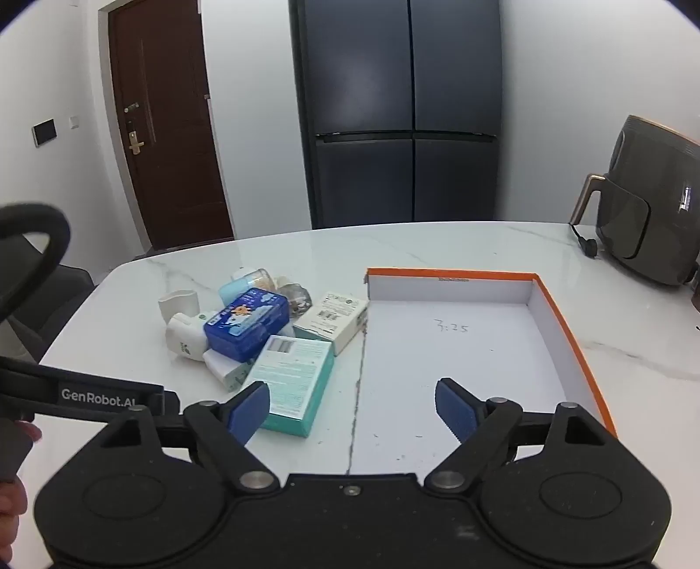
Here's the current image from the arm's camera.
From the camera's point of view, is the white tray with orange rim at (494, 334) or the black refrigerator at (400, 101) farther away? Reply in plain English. The black refrigerator is farther.
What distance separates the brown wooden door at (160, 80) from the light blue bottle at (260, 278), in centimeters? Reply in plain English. Roughly 220.0 centimeters.
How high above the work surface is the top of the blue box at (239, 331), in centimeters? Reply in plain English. It reaches 5.8 centimeters.
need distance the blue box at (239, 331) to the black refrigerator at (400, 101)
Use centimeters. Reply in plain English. That's roughly 119.3 centimeters.
